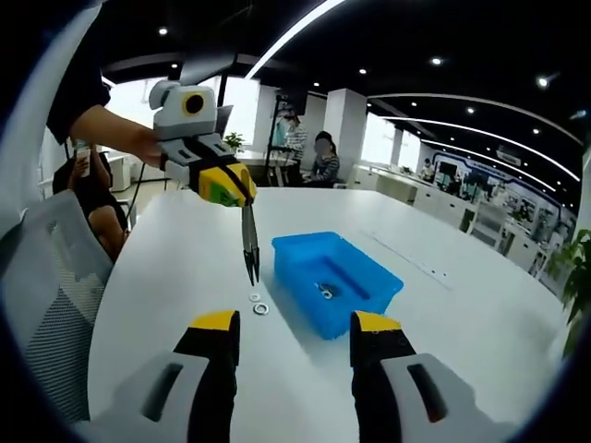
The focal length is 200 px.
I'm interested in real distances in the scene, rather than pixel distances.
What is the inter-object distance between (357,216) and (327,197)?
220mm

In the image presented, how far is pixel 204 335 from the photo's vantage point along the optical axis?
0.246 ft

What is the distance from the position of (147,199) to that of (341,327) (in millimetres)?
3361

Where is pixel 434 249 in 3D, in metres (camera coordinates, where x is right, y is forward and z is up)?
(0.392, 0.452, -0.070)

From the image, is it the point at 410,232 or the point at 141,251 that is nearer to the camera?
the point at 141,251

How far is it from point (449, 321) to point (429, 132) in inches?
259.74

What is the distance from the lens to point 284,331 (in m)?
0.197

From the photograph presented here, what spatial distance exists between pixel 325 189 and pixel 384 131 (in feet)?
17.147

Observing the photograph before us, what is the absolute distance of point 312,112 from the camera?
4145 millimetres

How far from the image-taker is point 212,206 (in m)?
0.531

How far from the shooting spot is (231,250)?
336 millimetres

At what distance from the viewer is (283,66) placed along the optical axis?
2.955 meters

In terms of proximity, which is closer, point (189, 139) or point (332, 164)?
point (189, 139)

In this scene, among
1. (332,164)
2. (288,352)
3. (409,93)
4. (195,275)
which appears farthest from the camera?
(409,93)

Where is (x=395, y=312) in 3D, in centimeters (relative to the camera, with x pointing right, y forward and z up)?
(14.4, 23.7, -12.7)

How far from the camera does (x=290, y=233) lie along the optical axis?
43.6 centimetres

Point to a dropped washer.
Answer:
[325, 292]

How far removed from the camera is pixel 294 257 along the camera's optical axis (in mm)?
316
